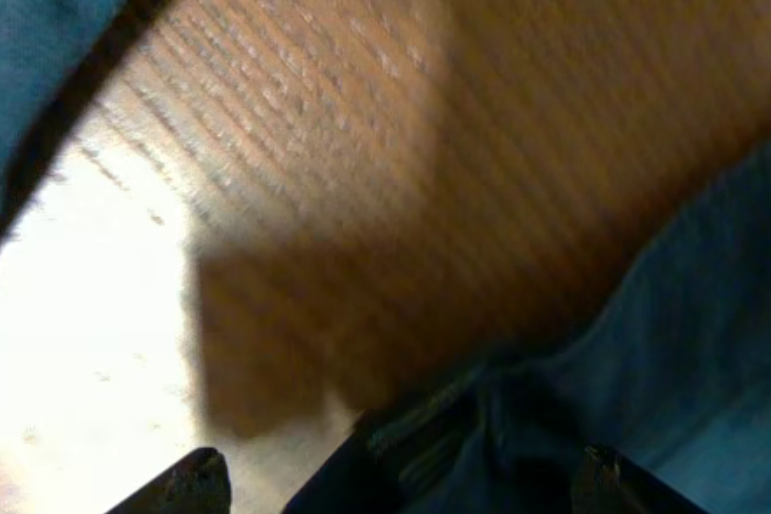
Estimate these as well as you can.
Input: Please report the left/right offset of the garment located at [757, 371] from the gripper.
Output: right 67 millimeters
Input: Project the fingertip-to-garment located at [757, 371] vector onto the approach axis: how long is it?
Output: 16 millimeters
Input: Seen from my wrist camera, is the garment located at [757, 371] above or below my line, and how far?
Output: up 10 millimeters
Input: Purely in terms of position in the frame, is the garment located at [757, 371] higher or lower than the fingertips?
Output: higher
